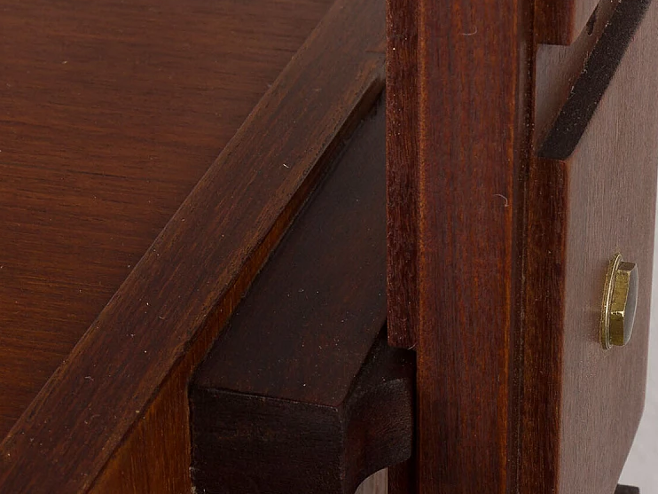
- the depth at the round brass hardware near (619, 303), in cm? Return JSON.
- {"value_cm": 32.3}
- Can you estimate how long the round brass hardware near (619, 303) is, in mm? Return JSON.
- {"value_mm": 12}
